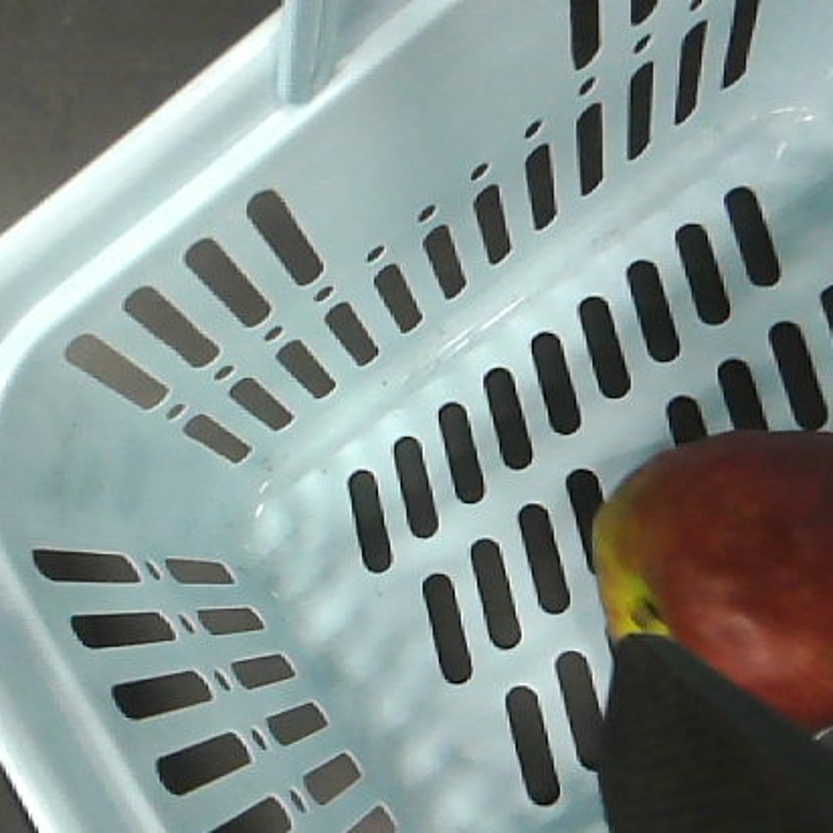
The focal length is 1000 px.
Operator: Asked to hand over the left-hand one of the two as seen in the picture, which would you give, the red-and-yellow apple near (779,550) or the handle near (322,31)?
Robot: the handle
Operator: Looking at a transparency of this image from its reverse side, is the red-and-yellow apple near (779,550) to the right or left?
Robot: left
